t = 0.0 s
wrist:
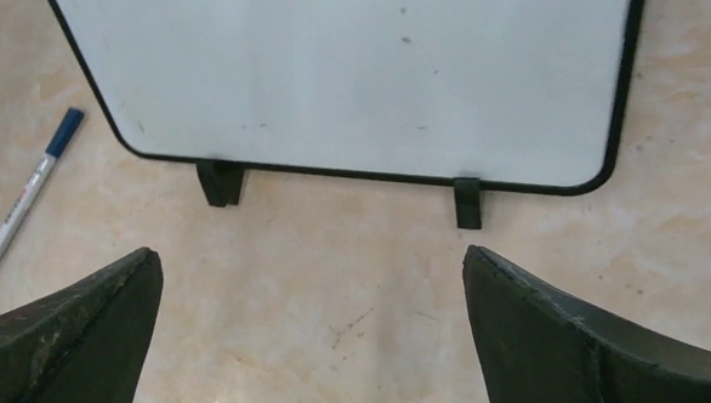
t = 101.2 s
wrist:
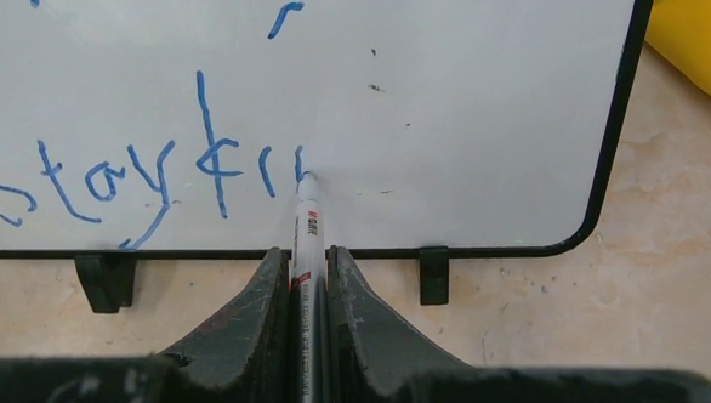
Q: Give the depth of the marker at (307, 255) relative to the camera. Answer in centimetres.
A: ~14.2 cm
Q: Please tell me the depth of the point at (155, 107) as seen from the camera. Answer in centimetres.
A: ~21.0 cm
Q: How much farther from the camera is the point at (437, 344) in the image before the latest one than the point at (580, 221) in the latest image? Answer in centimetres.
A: 5.7 cm
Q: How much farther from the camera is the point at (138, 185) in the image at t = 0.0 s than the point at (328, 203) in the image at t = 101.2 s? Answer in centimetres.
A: 13.9 cm
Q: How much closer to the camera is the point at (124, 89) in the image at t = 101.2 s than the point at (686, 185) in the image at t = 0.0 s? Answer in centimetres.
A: 6.8 cm
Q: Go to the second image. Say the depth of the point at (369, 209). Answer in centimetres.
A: ~23.2 cm
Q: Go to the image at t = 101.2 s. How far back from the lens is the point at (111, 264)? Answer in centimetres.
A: ~25.5 cm
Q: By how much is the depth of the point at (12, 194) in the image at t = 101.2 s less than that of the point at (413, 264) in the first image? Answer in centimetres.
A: 6.5 cm
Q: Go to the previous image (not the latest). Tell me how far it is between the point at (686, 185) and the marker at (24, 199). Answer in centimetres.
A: ~43.8 cm
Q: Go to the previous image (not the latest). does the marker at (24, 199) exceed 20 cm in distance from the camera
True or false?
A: true
